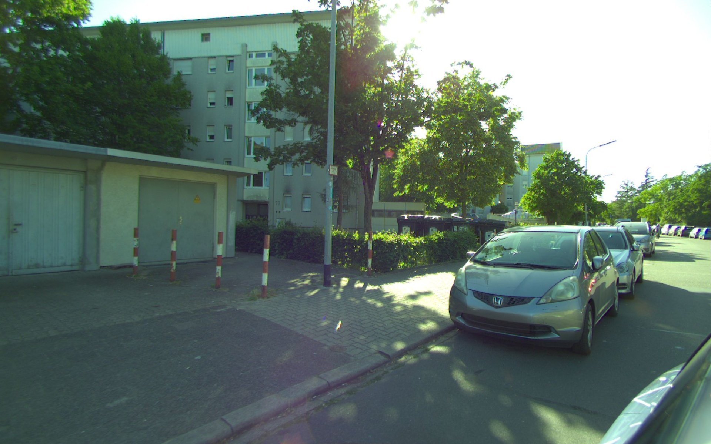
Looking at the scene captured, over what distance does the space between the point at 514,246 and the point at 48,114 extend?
23148mm

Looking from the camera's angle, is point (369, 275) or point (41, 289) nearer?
point (41, 289)

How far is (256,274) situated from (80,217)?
435 centimetres

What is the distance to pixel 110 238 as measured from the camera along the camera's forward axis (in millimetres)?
9037

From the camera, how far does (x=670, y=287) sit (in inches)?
349

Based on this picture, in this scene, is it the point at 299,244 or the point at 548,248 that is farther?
the point at 299,244

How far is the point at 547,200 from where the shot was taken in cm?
2990

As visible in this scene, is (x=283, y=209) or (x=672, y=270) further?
(x=283, y=209)

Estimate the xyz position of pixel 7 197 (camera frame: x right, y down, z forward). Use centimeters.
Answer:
(-719, -41, 772)

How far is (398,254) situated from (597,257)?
16.5 feet

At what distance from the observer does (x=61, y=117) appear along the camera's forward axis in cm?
1854

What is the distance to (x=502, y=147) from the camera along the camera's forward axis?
68.4ft

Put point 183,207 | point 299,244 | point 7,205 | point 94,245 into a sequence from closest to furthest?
1. point 7,205
2. point 94,245
3. point 183,207
4. point 299,244

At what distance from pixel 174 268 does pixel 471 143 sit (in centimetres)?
1932

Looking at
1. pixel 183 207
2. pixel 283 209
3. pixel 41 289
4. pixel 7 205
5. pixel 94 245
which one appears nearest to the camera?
pixel 41 289

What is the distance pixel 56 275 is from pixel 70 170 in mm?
2317

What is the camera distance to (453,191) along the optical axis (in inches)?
857

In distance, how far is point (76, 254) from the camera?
863 cm

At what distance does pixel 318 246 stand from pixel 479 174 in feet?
44.8

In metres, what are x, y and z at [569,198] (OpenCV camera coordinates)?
(17.31, -1.48, 29.10)

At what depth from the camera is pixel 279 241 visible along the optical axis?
12.3m

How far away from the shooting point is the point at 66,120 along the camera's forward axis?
65.7 feet

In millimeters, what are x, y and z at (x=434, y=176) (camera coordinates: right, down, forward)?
(5008, -2360, 21949)
